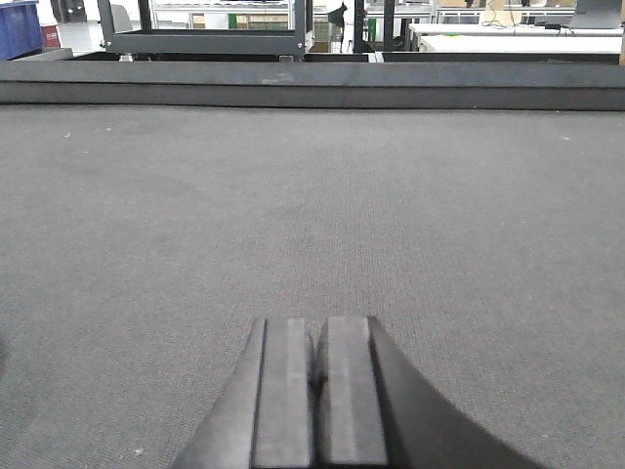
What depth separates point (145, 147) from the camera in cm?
69.5

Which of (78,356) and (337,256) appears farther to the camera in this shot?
(337,256)

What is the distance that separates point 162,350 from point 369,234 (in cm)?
22.6

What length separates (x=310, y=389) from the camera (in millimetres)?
86

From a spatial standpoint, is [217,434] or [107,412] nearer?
[217,434]

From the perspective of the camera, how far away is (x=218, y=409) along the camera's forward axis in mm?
83

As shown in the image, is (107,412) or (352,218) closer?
(107,412)

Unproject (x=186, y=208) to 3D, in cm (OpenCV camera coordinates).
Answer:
(-13.2, -1.1, 51.1)

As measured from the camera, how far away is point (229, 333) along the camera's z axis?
1.083ft

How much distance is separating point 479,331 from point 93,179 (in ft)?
1.531

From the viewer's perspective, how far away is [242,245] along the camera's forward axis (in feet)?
1.451

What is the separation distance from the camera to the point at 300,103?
90.4 centimetres

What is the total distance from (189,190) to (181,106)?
0.418 metres

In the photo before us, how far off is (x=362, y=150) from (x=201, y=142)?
0.238m

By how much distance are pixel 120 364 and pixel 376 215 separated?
0.941 ft

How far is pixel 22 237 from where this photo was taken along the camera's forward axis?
452mm

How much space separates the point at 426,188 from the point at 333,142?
20.4cm

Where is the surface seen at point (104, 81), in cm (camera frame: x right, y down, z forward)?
(-38.4, -25.5, 90.7)

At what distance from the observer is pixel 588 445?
0.256 m

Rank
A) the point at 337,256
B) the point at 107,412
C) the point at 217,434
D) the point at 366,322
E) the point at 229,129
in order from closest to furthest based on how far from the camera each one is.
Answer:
the point at 217,434, the point at 366,322, the point at 107,412, the point at 337,256, the point at 229,129

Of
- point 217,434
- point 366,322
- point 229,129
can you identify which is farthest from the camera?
point 229,129

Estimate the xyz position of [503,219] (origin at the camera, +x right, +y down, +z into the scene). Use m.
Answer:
(0.195, 0.001, 0.495)

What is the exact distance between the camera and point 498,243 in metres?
0.450
